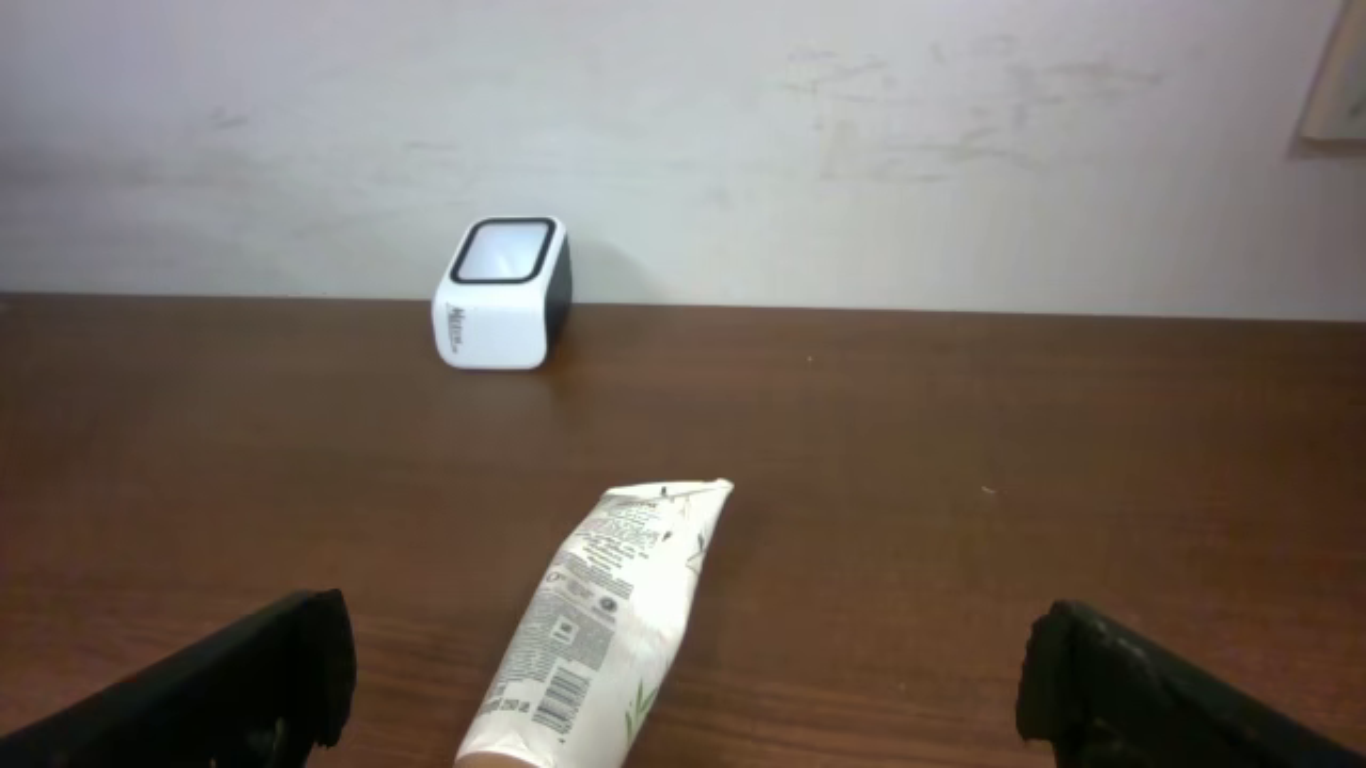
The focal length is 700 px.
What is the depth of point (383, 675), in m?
0.30
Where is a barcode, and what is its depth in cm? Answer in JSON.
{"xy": [566, 692], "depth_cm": 23.7}
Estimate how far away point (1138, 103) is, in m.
0.50
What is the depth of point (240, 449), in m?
0.47
